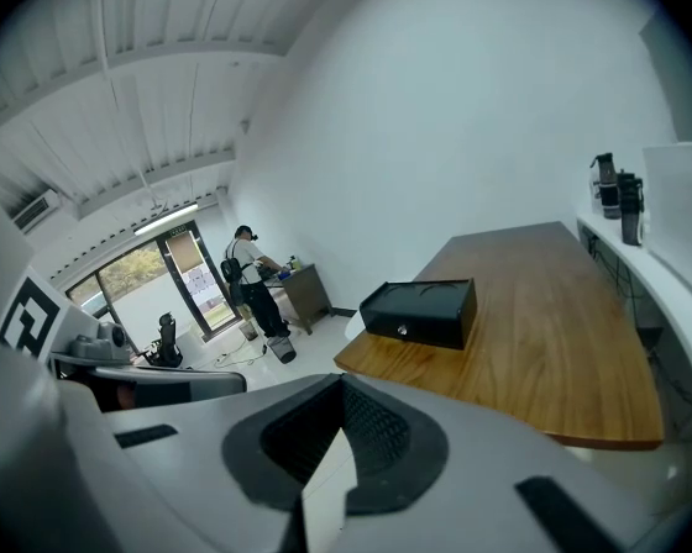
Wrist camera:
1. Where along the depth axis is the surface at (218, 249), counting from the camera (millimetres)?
3618 millimetres
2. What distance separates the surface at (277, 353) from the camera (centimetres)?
171.2 centimetres
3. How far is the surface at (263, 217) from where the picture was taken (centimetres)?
259.7 centimetres
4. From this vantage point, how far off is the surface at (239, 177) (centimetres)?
260.1 centimetres
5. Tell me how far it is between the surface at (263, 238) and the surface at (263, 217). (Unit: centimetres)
43.8 centimetres
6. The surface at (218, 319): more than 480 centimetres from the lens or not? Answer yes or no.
no
